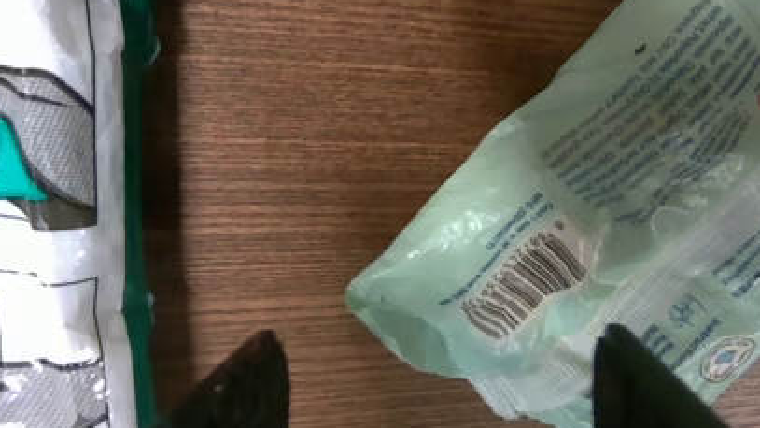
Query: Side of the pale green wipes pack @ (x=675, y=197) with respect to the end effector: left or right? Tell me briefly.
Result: Right, no doubt.
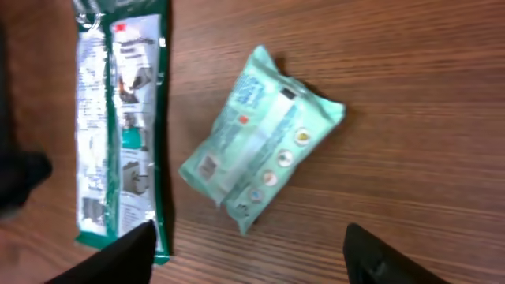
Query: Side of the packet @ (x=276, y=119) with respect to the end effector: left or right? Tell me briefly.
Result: Right, no doubt.
